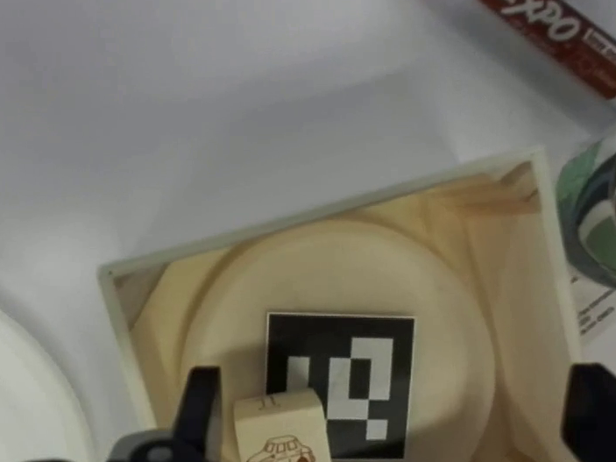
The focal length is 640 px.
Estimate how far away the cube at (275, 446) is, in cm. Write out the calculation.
Actual size ~ 2.9 cm
Edge pixels: (238, 452), (327, 439)
Size in the image = sqrt((327 - 238)**2 + (452 - 439)**2) = 90 px
Depth = focal length * actual size / size in the image = 640 * 2.9 / 90 = 20.6 cm
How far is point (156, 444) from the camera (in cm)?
11.7
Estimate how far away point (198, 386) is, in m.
0.14
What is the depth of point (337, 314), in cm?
23.1
